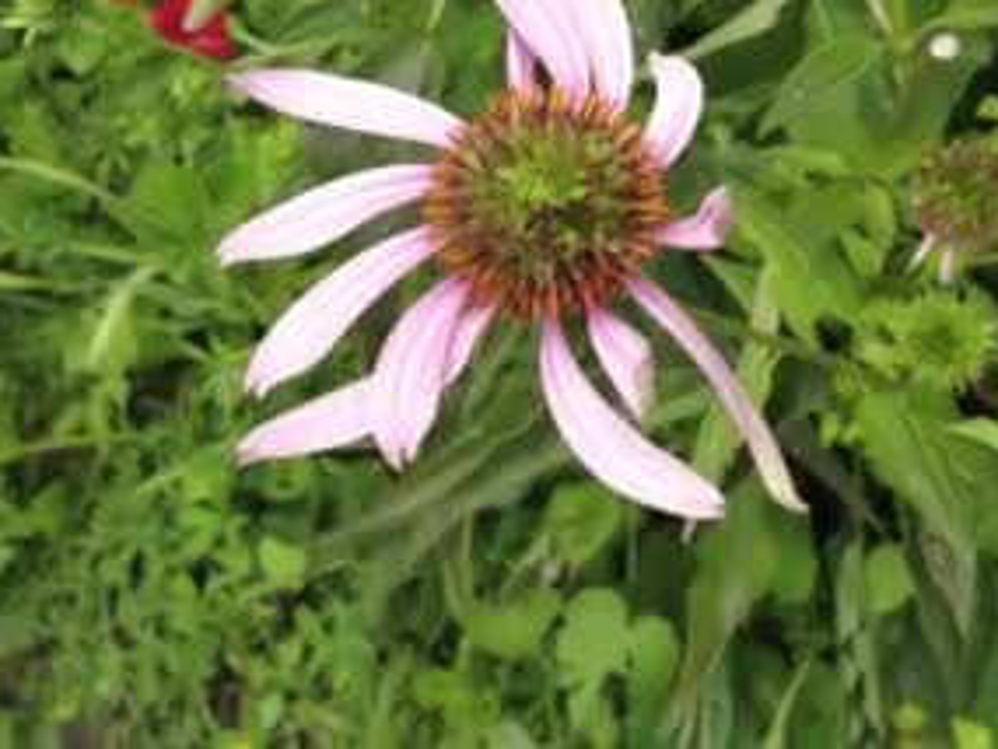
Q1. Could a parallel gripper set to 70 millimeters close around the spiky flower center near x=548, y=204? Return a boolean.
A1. true

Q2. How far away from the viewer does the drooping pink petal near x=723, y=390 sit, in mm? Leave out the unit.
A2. 422

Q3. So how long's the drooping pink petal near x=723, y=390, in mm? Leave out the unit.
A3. 43

